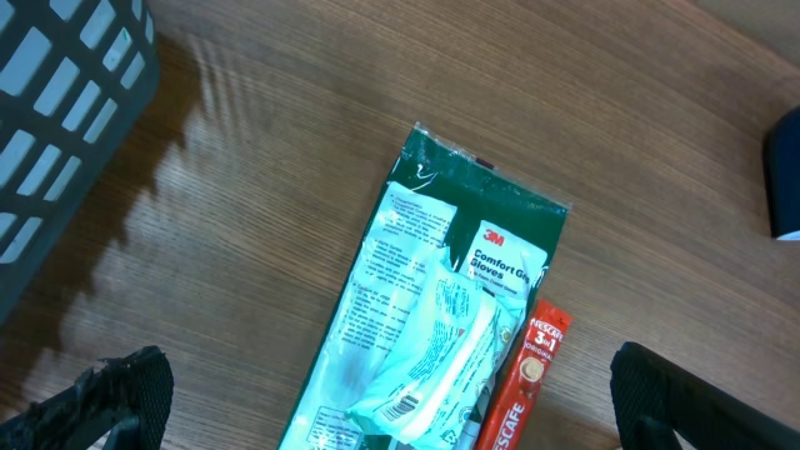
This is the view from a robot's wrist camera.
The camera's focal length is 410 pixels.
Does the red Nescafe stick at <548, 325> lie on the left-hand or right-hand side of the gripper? From what I can see, right.
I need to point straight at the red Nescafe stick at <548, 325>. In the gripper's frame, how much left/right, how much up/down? Shift 11.0 cm right and 12.8 cm down.
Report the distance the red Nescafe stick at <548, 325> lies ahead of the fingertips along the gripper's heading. About 16.8 cm along the axis.
